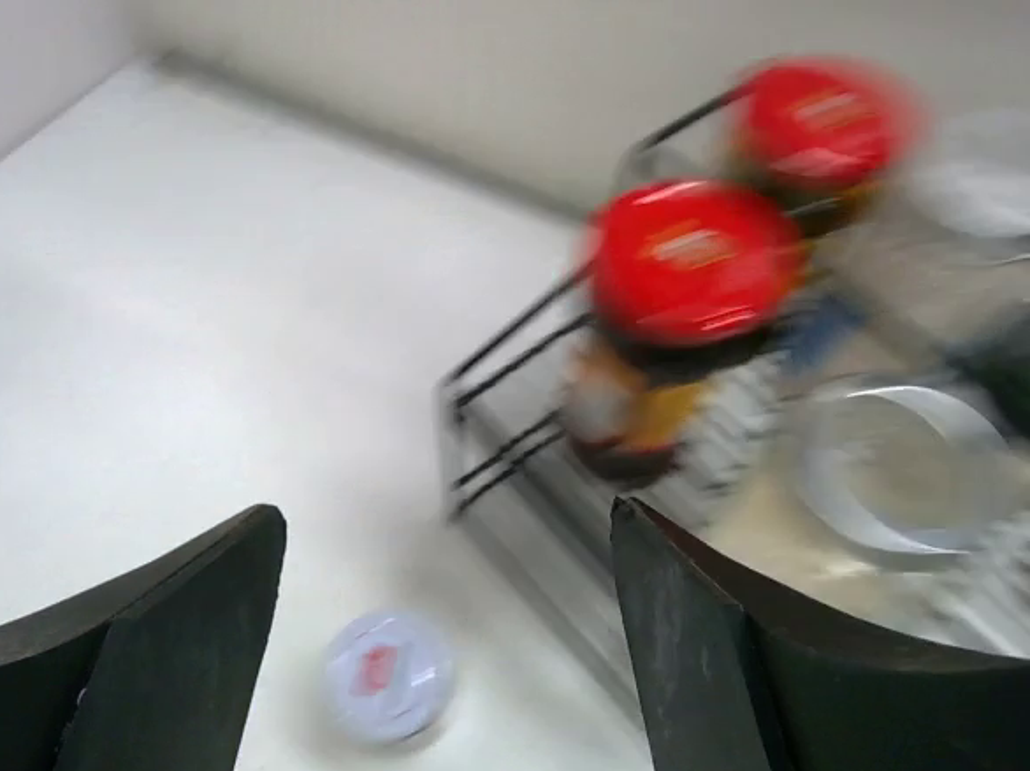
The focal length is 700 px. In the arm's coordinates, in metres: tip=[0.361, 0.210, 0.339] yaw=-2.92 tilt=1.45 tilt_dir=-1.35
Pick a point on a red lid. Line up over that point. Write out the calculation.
Red lid: at (696, 262)
Going straight down, the gripper lands at: (468, 742)
Error right in the image ≈ 0.079 m
Error up in the image ≈ 0.100 m
Image right, in the arm's axes = (cos(yaw), sin(yaw)) = (cos(-2.92), sin(-2.92)) = (-0.976, -0.220)
Image up, in the arm's axes = (-sin(yaw), cos(yaw)) = (0.220, -0.976)
Move = error right · image right + error up · image up = 0.079 · (-0.976, -0.220) + 0.100 · (0.220, -0.976) = (-0.055, -0.115) m
New position = tip + move = (0.361, 0.210) + (-0.055, -0.115) = (0.306, 0.095) m
Distance to move = √((-0.055)² + (-0.115)²) = 0.127 m
Lined up to begin with (within 0.02 m)? 0.127 ≥ 0.02, so no
